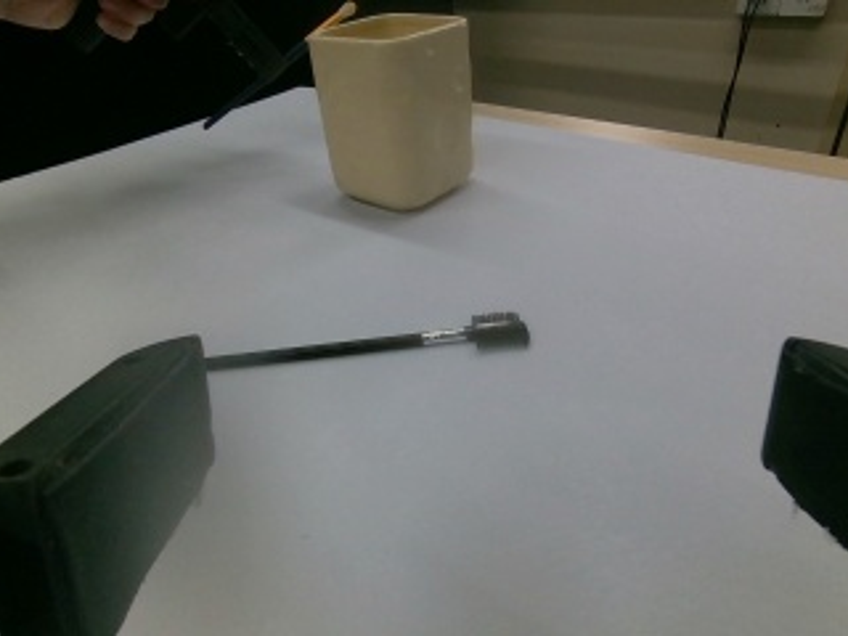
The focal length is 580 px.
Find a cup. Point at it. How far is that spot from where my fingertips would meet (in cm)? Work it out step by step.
Where the fingertips would meet: at (479, 350), depth ~ 11.2 cm
Cup: at (390, 59), depth ~ 33.0 cm
Forward = object depth - fingertip depth = 33.0 - 11.2 = 21.8 cm
Right of the fingertips ~ -3.3 cm
Down from the fingertips ~ -15.4 cm
Straight-line distance = sqrt(forward**2 + right**2 + down**2) = sqrt(21.8**2 + (-3.3)**2 + (-15.4)**2) = 26.9 cm
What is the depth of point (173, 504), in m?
0.078
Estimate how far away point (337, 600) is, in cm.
17.5
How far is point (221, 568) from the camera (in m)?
0.187
